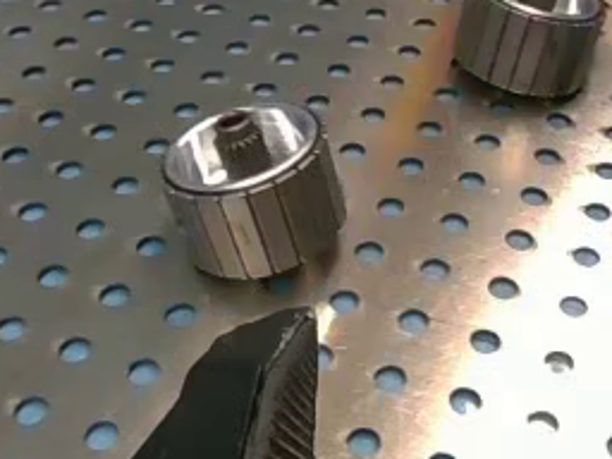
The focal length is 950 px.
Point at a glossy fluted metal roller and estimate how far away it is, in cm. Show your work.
Position in the image: (254, 192)
Edges: (174, 215), (333, 168)
Size in pixels = sqrt((333 - 174)^2 + (215 - 168)^2) = 166 px
Actual size: about 3.5 cm
Depth = focal length * actual size / size in pixels = 950 * 3.5 / 166 = 20.0 cm
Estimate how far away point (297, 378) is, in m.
0.096
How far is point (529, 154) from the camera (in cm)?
24.0
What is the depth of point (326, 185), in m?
0.206
